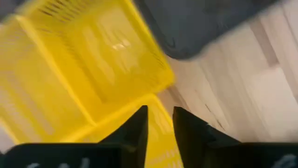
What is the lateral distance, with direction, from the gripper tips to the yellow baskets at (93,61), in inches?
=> left by 3.5 inches
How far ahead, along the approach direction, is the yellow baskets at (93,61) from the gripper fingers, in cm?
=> 11.9 centimeters
